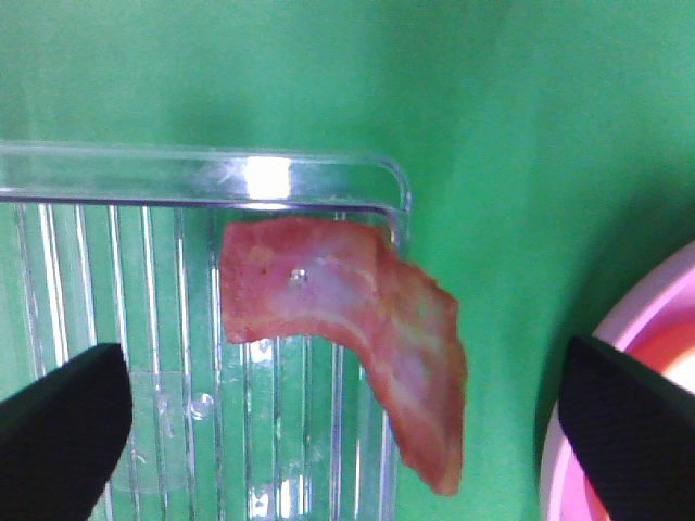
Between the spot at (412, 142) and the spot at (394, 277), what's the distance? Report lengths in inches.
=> ~2.6in
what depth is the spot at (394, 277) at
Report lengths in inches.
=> ~5.0in
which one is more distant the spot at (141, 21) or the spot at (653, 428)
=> the spot at (141, 21)
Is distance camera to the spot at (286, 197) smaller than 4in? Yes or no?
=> no
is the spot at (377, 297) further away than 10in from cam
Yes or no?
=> no
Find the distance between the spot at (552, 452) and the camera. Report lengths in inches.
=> ~6.9in
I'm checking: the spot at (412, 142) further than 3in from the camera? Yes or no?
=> yes
